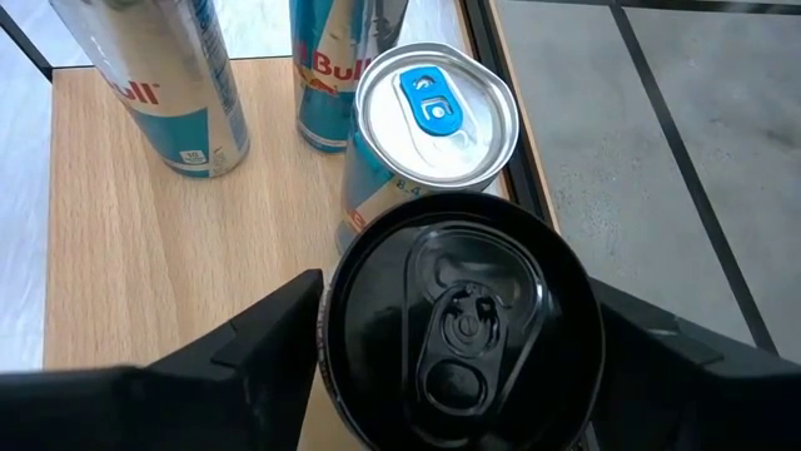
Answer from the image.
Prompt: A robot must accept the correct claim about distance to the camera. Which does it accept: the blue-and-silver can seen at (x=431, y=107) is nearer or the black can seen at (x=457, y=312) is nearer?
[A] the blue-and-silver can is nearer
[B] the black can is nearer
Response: B

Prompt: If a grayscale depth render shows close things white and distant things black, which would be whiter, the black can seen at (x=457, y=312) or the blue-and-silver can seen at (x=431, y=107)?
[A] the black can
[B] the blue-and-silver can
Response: A

